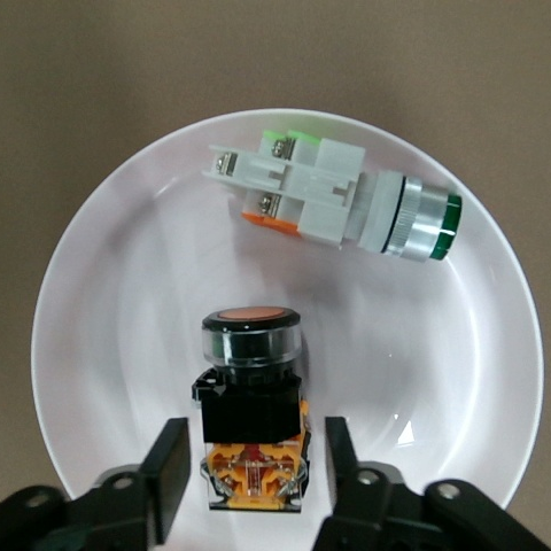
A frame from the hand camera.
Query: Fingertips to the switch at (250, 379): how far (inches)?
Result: roughly 1.2 inches
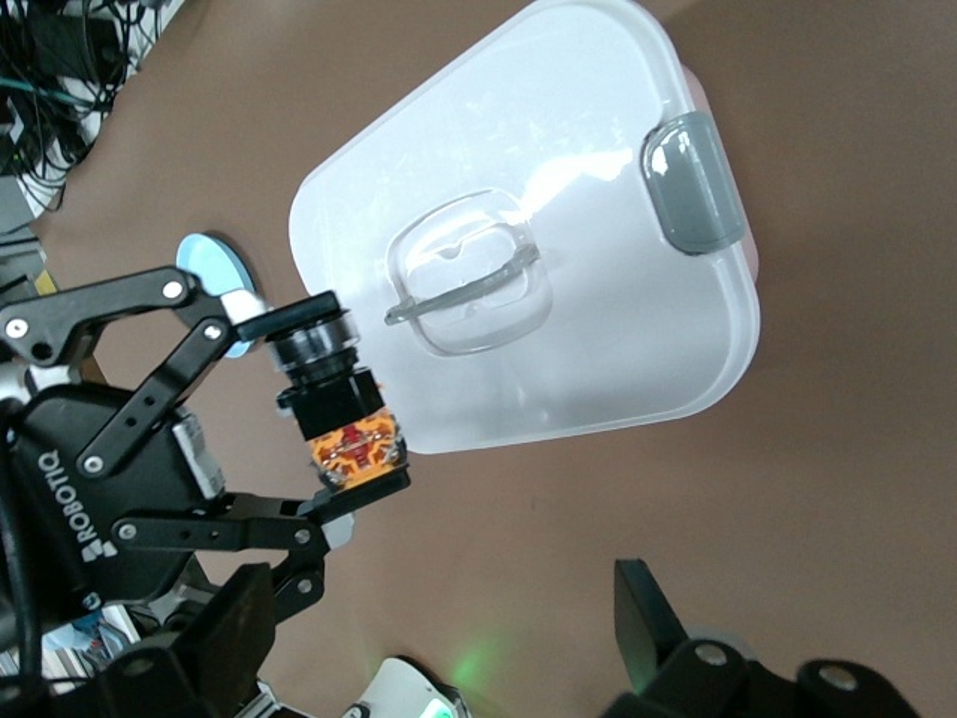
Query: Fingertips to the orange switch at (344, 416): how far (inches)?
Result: roughly 3.1 inches
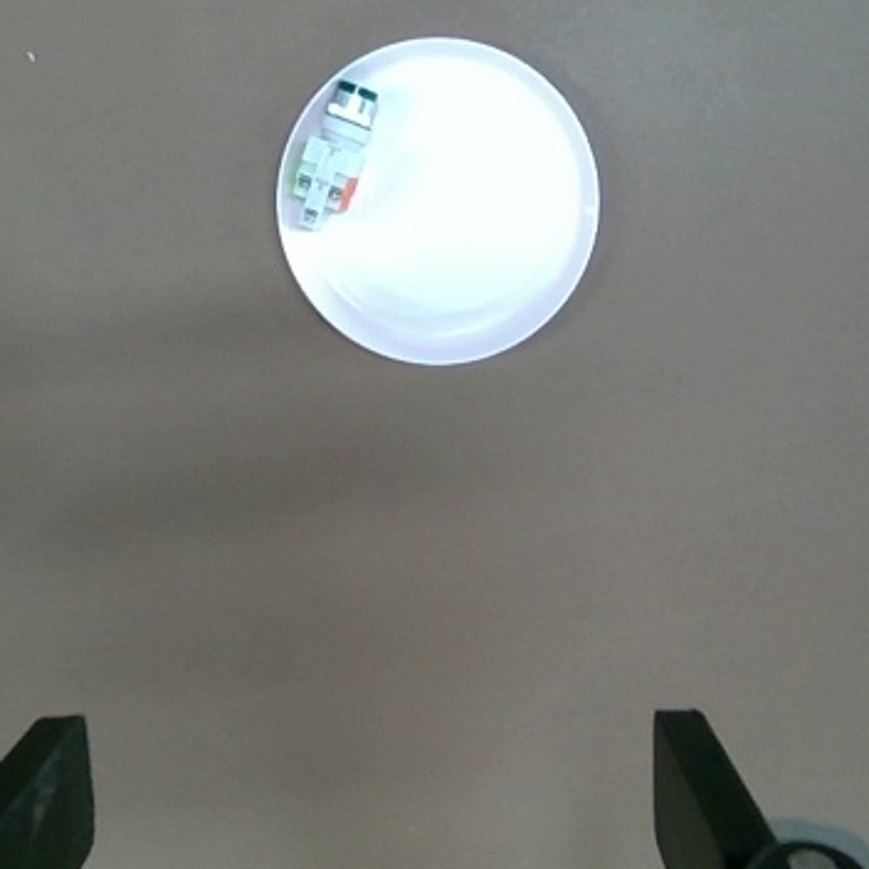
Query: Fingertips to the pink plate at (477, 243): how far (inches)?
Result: roughly 16.8 inches
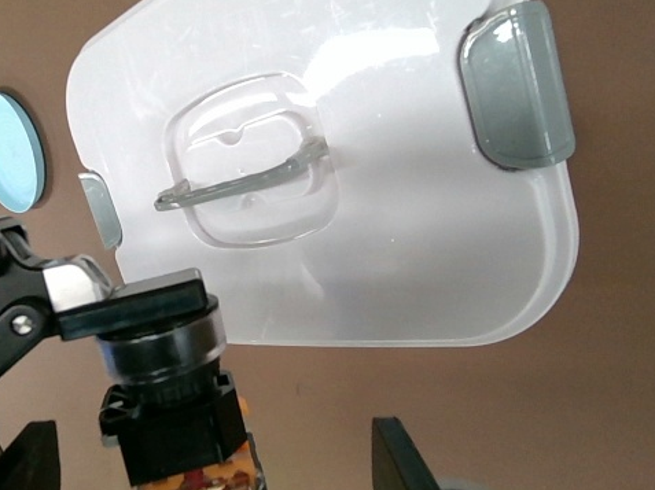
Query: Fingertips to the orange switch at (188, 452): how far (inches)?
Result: roughly 0.7 inches
